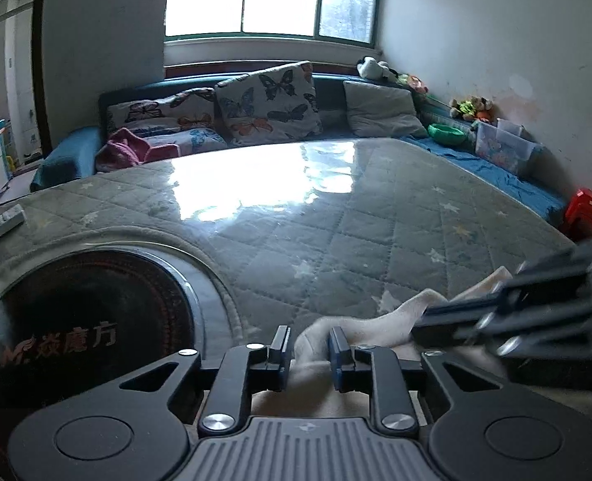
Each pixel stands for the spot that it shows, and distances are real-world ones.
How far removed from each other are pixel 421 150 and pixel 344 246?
0.424m

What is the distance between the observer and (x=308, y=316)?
0.206 meters

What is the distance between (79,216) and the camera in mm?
312

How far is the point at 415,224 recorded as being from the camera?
0.326 meters

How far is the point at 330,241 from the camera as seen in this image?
0.286 meters

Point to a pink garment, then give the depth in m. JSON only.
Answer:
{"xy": [123, 149], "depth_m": 1.161}

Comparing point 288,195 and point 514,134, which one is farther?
point 514,134

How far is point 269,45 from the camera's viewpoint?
2.227 m

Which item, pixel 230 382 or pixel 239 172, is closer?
pixel 230 382

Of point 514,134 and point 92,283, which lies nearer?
point 92,283

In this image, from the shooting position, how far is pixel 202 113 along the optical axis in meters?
1.569

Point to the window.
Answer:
[265, 0]

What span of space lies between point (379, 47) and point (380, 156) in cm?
287.1

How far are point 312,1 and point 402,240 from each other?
294.0 cm

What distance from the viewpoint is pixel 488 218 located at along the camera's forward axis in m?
0.360

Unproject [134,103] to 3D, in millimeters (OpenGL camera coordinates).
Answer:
(-876, 751, -1391)

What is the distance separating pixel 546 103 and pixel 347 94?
140.0 cm

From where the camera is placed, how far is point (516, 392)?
0.192 feet

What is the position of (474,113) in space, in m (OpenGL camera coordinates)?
(1.285, 0.950, -1.841)
